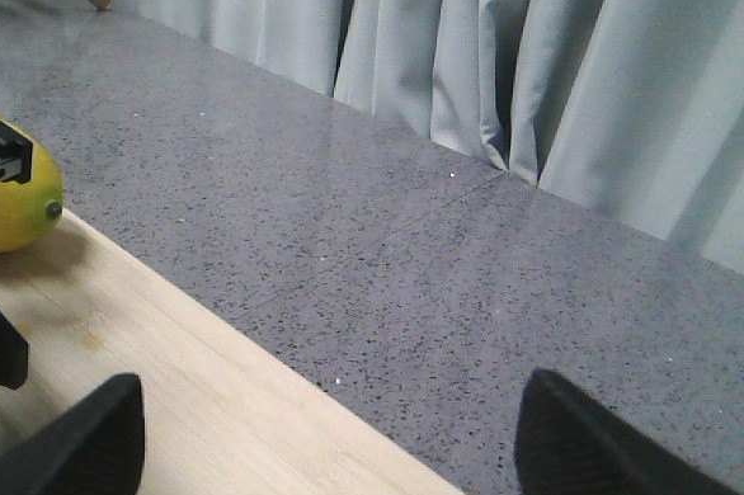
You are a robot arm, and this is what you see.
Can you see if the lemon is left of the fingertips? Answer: Yes.
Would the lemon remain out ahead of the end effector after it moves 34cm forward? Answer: No.
